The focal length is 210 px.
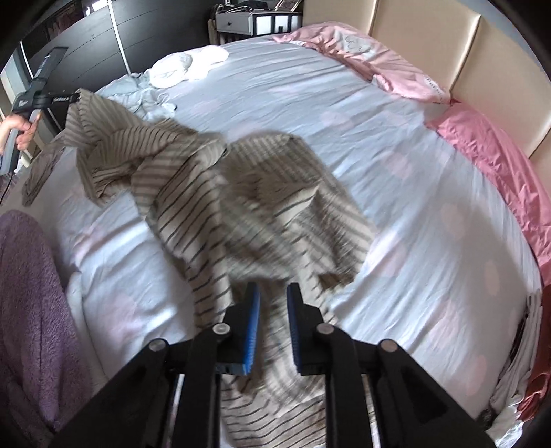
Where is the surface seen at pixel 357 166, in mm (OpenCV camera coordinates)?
(141, -110, 323)

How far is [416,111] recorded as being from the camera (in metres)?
0.44

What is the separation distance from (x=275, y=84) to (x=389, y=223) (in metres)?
0.43

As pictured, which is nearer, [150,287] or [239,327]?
[239,327]

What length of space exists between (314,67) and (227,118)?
1.273ft

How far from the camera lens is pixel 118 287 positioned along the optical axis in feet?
0.77

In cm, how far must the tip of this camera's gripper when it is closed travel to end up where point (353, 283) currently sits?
15.2

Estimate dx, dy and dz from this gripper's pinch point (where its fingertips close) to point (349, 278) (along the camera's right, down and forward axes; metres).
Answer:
(0.081, 0.013, 0.087)

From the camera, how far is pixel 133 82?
1.243 ft

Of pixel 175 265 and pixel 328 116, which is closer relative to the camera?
pixel 175 265

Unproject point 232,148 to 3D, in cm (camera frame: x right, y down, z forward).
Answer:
(-6.6, -14.0, 33.0)

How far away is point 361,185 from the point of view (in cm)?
30.5

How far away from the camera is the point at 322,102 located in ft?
1.34

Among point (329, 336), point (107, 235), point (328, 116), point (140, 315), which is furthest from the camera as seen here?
point (328, 116)

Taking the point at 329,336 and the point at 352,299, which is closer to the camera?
the point at 329,336

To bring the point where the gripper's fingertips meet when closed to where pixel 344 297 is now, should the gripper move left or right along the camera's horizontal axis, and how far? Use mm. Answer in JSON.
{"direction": "right", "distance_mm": 85}

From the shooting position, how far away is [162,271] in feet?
0.81

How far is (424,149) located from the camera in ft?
1.19

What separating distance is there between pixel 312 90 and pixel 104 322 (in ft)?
2.06

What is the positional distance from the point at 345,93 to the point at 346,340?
1.856 ft

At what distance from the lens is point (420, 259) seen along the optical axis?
0.25m

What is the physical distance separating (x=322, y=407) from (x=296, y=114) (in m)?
0.48

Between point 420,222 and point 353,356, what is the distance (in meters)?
0.31

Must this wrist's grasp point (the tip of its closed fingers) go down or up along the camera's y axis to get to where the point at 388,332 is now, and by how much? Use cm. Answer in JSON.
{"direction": "down", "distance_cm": 8.6}

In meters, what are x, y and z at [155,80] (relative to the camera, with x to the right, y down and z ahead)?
(-0.337, -0.440, 0.428)

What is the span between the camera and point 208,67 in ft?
1.57

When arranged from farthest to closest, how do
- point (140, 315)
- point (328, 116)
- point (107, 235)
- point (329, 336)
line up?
point (328, 116)
point (107, 235)
point (140, 315)
point (329, 336)
